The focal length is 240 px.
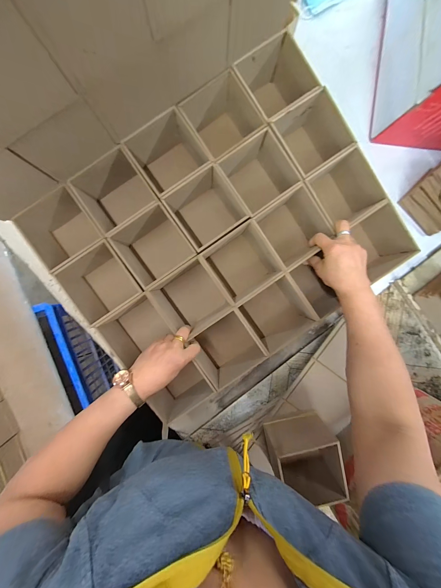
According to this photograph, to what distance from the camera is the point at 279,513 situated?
231mm

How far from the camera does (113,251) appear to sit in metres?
0.41

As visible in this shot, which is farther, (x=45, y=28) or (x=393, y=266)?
(x=393, y=266)

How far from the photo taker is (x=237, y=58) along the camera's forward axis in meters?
0.38

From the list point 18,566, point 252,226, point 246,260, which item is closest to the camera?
point 18,566

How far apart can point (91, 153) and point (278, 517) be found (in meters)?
0.62

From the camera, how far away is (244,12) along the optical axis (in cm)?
32.1

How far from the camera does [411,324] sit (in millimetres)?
546

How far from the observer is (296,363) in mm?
536

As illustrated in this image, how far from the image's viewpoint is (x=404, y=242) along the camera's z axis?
0.45 meters

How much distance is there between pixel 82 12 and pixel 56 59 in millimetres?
50

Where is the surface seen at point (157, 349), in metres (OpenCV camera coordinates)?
(-0.104, 0.091, 0.388)

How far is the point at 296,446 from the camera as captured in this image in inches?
16.31

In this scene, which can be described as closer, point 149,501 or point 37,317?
point 149,501

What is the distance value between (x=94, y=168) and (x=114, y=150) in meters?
0.05

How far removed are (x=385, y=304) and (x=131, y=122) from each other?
618 millimetres

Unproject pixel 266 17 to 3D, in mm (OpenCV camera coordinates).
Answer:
(68, -404, 345)

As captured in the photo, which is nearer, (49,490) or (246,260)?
(49,490)

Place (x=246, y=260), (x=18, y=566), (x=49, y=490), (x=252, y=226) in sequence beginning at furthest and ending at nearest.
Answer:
(x=246, y=260)
(x=252, y=226)
(x=49, y=490)
(x=18, y=566)

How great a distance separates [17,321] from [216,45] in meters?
0.94

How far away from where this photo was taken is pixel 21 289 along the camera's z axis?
2.447 feet

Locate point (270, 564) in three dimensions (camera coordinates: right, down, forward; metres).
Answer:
(0.042, 0.227, 0.199)

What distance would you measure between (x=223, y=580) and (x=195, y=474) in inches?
3.30
